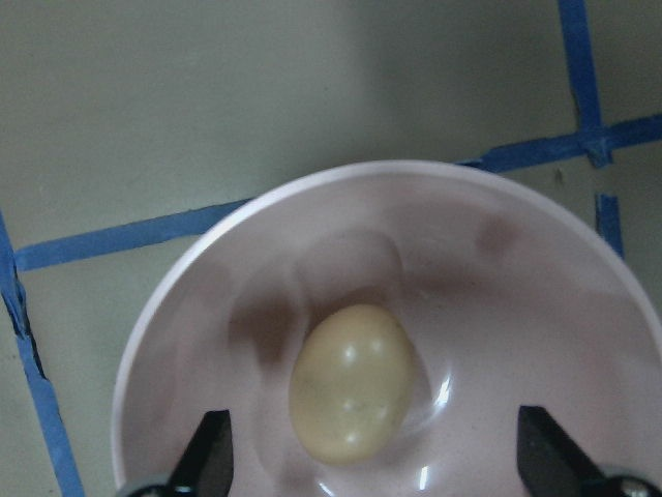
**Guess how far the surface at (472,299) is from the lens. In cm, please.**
17.8 centimetres

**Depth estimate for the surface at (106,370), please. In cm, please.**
19.6 centimetres

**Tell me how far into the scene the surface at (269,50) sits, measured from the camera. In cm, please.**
17.9 centimetres

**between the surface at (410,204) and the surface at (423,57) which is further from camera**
the surface at (423,57)

